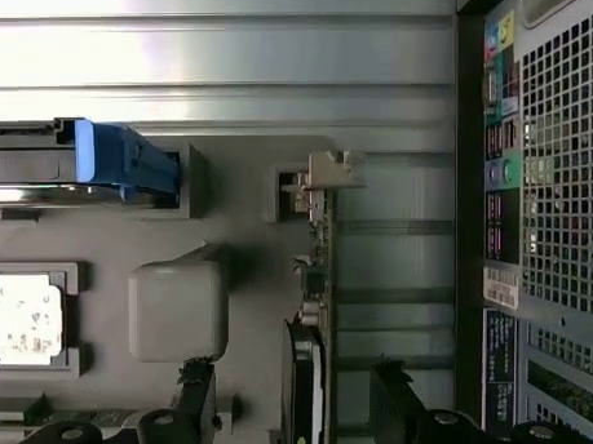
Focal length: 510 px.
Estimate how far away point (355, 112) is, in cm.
29.5
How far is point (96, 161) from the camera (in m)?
0.132
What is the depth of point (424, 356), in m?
0.298
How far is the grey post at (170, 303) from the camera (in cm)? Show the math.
Physical size ≈ 3.0 cm
Edge pixels: (128, 303), (228, 303)
Size in pixels = 228 - 128 = 100 px
Depth = focal length * physical size / size in pixels = 510 * 3.0 / 100 = 15.3 cm
